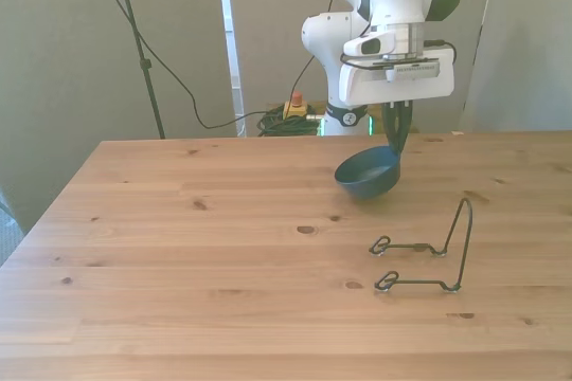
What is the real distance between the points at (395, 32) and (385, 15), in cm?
3.2
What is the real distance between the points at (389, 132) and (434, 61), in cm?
13.9
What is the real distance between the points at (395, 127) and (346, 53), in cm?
15.4
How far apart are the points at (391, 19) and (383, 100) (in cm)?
12.8
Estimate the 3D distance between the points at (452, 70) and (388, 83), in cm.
11.6
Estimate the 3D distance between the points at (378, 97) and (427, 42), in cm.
12.4
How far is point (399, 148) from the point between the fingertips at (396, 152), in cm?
1.5
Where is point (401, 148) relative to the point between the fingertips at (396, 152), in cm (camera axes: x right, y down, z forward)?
0.6, -0.7, -1.3
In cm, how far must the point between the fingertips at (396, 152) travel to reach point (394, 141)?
2.9
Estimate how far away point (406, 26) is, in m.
0.65
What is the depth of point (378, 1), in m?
0.66
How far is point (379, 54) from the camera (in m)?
0.66
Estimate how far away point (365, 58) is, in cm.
67.0
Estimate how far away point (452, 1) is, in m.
0.72
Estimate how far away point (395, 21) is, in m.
0.65
